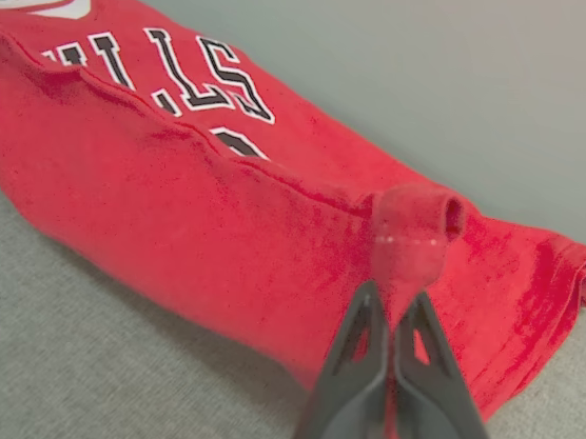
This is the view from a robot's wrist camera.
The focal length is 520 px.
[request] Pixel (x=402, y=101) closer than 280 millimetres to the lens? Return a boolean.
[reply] false
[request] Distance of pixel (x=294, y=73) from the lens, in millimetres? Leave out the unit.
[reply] 589
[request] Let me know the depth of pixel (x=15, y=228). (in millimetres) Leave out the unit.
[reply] 260
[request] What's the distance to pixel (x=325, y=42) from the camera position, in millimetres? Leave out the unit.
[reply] 529
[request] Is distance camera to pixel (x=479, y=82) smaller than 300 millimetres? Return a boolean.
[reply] false
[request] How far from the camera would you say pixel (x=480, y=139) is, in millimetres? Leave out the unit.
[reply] 456
